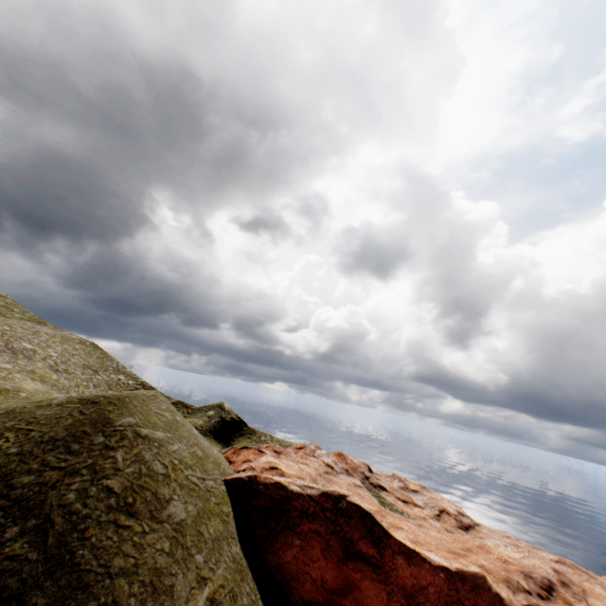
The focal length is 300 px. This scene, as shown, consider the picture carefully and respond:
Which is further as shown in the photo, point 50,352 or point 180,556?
point 50,352

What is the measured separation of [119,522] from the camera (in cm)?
1586

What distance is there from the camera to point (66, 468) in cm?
1709

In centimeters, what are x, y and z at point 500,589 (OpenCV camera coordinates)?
(1594, 2313, 2447)

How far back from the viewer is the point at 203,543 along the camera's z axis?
17.6 m

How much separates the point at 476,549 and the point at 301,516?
70.1ft

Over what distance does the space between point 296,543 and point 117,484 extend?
12.5m

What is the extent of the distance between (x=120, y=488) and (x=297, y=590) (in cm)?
1311

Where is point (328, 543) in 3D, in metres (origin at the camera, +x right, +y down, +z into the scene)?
(1.75, 16.84, 21.17)

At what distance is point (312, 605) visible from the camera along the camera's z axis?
19406 mm

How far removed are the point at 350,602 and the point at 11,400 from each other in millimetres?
29618

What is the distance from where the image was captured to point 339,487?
29.9 meters

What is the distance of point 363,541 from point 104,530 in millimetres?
16363

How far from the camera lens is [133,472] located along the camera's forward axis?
18219 mm

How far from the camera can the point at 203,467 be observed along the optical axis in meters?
22.5

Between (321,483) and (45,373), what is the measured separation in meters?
35.8

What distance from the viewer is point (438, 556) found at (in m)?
22.7

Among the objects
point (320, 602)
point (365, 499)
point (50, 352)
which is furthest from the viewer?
point (50, 352)

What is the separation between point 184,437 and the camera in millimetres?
23562

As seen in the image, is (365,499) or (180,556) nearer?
(180,556)

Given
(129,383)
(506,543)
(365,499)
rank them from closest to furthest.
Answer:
(365,499) → (506,543) → (129,383)

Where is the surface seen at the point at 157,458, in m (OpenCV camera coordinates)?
(-9.50, 10.18, 19.81)

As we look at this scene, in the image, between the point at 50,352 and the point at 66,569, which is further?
the point at 50,352
